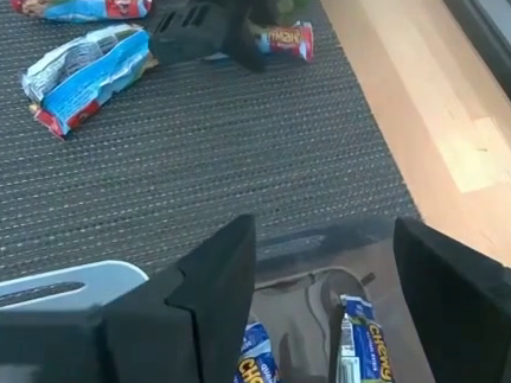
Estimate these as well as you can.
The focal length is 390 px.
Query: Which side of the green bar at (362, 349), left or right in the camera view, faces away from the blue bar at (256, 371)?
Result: right
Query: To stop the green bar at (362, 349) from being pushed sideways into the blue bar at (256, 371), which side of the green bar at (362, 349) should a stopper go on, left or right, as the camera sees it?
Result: left
